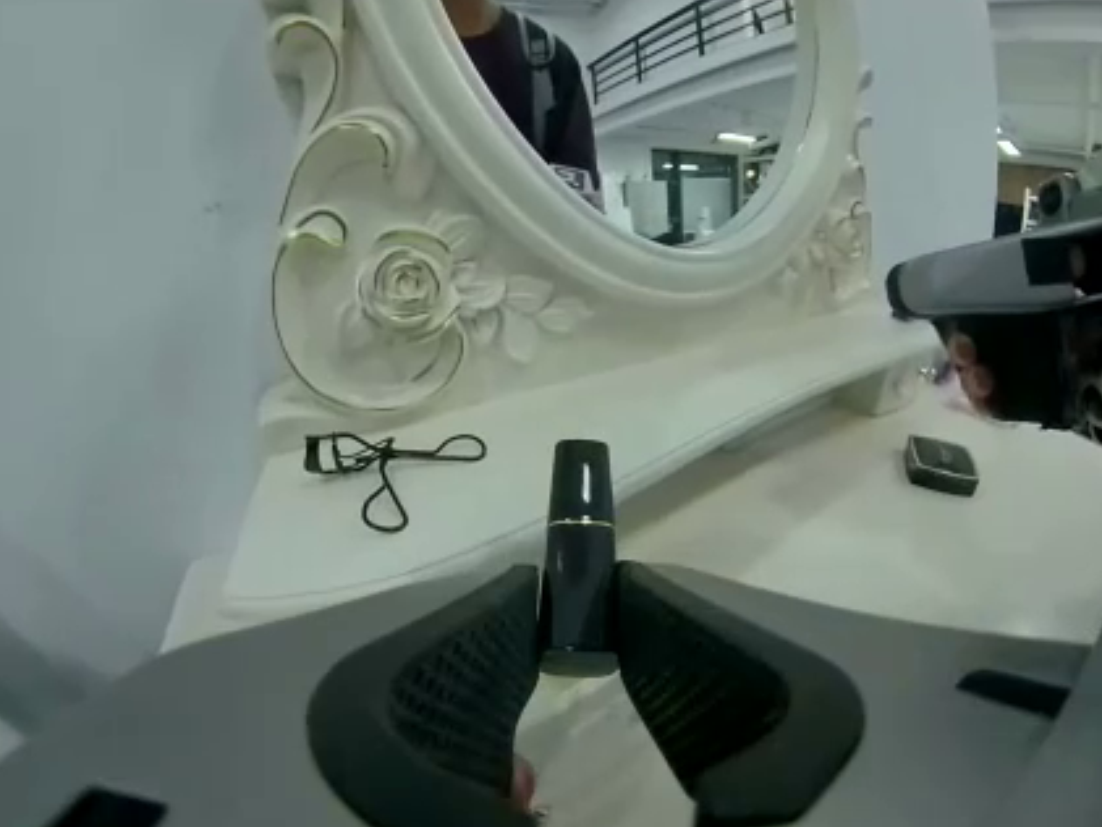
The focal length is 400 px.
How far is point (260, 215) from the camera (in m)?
0.21
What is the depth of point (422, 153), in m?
0.21
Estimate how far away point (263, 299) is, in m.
0.22
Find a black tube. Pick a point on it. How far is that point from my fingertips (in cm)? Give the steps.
Where the fingertips would meet: at (600, 556), depth: about 11.0 cm
Black tube: at (582, 527), depth: about 10.8 cm
Forward = object depth - fingertip depth = 10.8 - 11.0 = -0.2 cm
Right of the fingertips: about -0.5 cm
Down from the fingertips: about -1.0 cm
Total distance = sqrt(forward^2 + right^2 + down^2) = sqrt((-0.2)^2 + (-0.5)^2 + (-1.0)^2) = 1.1 cm
